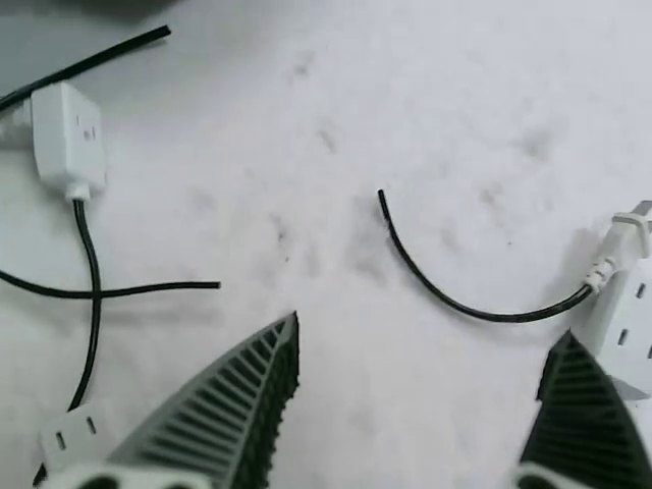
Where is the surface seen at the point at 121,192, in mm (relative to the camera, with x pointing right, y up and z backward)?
(-112, 30, -252)

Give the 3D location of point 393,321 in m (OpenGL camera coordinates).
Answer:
(0.031, -0.034, -0.212)

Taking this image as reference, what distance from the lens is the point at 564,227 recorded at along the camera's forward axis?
0.22 metres

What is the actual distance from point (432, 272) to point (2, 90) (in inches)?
11.14

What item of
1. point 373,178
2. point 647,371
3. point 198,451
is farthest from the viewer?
point 373,178

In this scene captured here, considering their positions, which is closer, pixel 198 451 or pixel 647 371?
pixel 198 451

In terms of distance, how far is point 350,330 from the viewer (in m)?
0.21

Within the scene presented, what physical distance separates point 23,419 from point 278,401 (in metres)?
0.18

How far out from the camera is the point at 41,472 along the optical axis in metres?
0.21

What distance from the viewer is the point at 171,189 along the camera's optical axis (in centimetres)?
25.0

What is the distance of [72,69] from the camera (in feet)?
0.93

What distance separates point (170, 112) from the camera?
0.27 m

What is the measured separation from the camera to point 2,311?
0.24m

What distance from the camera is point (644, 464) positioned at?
0.251 feet

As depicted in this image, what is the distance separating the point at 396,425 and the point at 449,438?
0.02 m

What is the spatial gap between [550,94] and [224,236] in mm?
184

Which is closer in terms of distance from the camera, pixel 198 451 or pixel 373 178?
pixel 198 451

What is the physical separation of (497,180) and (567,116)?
5.1 centimetres

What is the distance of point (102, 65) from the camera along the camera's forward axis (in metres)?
0.28

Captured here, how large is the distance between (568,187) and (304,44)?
0.539 feet

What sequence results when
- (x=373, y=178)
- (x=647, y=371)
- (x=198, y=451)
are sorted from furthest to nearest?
(x=373, y=178), (x=647, y=371), (x=198, y=451)

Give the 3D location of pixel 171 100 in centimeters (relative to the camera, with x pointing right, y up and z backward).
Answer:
(-9.0, 8.5, -26.8)
